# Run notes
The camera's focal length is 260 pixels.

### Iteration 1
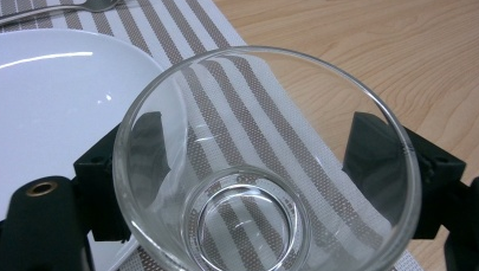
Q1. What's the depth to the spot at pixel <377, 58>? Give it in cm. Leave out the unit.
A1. 24.7

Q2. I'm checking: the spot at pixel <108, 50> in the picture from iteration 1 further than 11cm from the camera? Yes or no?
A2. yes


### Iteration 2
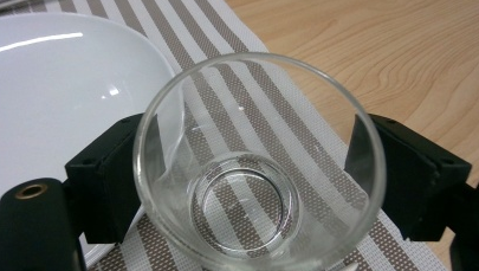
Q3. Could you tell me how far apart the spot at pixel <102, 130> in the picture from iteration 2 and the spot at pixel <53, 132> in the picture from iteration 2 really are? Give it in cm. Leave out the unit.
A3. 3.1

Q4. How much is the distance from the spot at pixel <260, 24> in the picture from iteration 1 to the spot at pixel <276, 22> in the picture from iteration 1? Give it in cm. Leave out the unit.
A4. 1.6

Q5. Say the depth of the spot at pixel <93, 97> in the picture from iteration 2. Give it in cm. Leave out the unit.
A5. 18.1

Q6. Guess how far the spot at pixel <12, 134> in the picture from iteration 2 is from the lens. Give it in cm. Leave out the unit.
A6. 16.4

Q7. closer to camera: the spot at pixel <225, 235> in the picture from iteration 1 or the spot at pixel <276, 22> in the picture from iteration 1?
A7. spot at pixel <225, 235> in the picture from iteration 1

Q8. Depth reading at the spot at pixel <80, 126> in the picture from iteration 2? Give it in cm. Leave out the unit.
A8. 16.9

